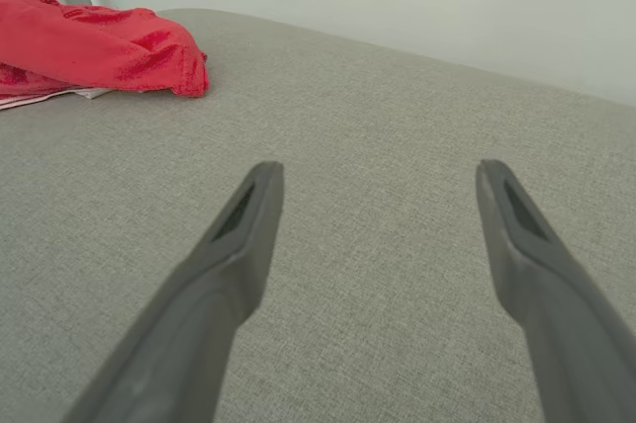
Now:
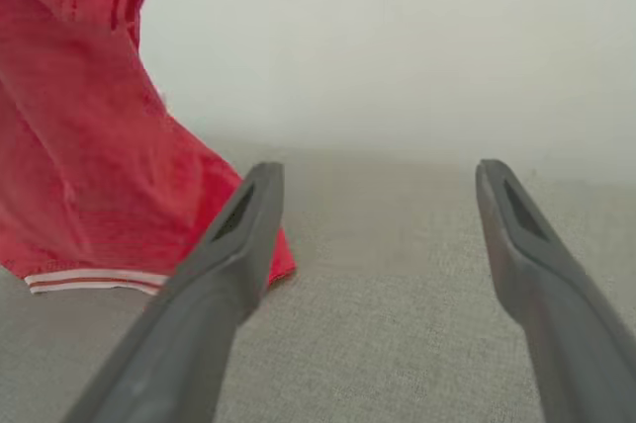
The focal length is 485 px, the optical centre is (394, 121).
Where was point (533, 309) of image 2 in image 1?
on the gripper
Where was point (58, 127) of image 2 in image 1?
moved
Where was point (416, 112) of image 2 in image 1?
[540, 36]
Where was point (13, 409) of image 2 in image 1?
[169, 250]
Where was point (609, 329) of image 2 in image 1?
on the gripper
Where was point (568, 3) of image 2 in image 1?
out of view
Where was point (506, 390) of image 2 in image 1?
out of view
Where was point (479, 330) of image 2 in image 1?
out of view
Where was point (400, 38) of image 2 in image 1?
out of view
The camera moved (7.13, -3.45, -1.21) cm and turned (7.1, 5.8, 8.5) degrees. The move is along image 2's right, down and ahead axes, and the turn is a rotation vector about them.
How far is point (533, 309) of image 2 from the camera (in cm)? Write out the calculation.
Same point in image 1: it moves with the camera, so can't triangulate
Depth by eye ≈ 7.8 cm
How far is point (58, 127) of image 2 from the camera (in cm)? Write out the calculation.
Same point in image 1: it moved, so can't triangulate
Depth by eye ≈ 22.5 cm
